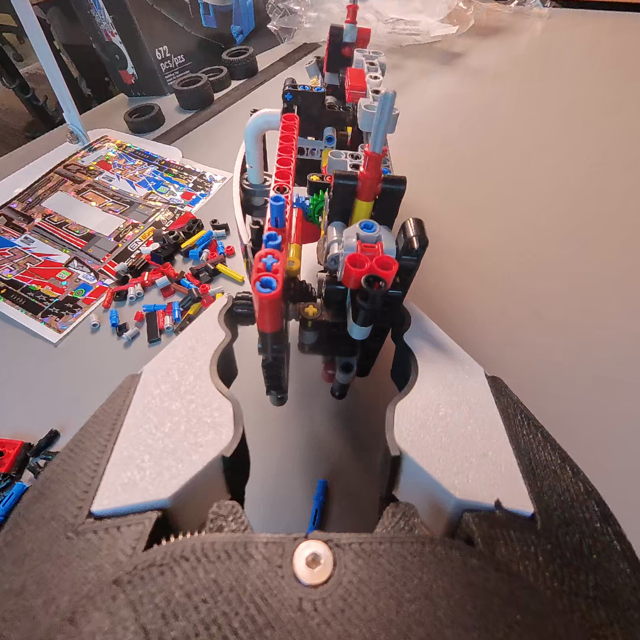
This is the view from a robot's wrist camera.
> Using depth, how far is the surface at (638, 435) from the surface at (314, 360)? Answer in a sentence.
The estimated distance from the surface at (314, 360) to the surface at (638, 435) is 0.159 m.
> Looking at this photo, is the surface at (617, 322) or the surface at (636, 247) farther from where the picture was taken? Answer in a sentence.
Between the surface at (617, 322) and the surface at (636, 247), the greater distance from the camera belongs to the surface at (636, 247).
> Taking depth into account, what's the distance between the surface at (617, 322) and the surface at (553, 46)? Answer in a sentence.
The distance from the surface at (617, 322) to the surface at (553, 46) is 0.382 m.
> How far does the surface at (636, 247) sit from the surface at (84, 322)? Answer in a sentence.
The direct distance between the surface at (84, 322) and the surface at (636, 247) works out to 0.369 m.
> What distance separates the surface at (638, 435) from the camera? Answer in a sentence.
In camera coordinates, the surface at (638, 435) has a depth of 0.158 m.
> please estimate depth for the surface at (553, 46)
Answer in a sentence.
Along the camera's viewing axis, the surface at (553, 46) is 0.396 m out.
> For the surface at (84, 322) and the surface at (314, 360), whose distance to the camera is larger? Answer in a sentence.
Comparing the surface at (84, 322) with the surface at (314, 360), the object at greater depth is the surface at (84, 322).
